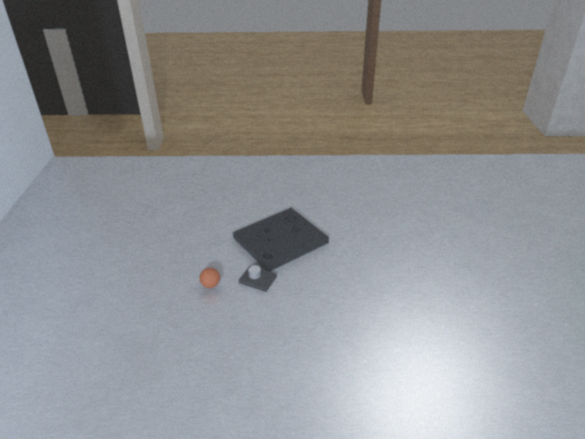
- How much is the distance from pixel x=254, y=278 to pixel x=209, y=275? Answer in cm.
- 8.7 cm
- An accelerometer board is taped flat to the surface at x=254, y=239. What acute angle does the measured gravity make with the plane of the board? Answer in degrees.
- 89°
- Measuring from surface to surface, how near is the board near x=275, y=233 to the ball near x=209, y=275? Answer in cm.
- 9.0 cm
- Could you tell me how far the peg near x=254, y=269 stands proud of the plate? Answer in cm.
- 1.4 cm
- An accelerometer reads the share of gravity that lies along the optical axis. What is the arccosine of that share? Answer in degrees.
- 54°
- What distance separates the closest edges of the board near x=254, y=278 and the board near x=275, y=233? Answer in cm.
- 0.6 cm
